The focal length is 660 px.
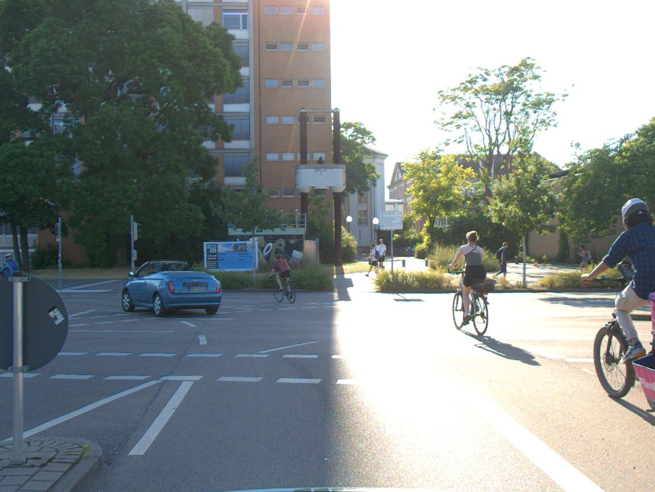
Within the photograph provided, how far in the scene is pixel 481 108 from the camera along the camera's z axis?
58937 millimetres

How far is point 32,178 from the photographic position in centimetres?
3709

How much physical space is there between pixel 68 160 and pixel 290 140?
104 feet

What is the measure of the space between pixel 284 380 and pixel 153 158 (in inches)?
1492

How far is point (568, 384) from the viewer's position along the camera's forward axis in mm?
7127

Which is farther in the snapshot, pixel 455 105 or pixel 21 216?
pixel 455 105

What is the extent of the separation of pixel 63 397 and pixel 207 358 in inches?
99.8

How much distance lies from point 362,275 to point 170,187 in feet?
44.8

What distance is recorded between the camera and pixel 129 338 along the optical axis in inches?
464

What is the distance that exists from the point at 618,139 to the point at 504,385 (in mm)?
32778

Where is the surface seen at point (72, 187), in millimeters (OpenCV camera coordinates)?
(-14866, -3225, 38166)

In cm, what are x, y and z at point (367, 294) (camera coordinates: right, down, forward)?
(160, 184, 2646)

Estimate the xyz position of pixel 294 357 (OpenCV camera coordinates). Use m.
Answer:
(-0.44, 1.45, 9.01)

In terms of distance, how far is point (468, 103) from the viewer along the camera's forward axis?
59951mm

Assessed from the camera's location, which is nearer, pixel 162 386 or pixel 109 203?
pixel 162 386

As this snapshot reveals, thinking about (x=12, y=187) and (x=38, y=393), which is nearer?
(x=38, y=393)

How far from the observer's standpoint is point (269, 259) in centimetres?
4101

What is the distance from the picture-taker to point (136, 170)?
41.5 metres

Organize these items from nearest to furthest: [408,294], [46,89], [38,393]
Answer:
[38,393]
[408,294]
[46,89]

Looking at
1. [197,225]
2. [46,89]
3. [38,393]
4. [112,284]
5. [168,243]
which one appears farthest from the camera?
[168,243]

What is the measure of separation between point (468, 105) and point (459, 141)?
11.4ft

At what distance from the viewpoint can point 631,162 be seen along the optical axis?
3320cm

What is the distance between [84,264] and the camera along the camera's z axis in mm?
53430
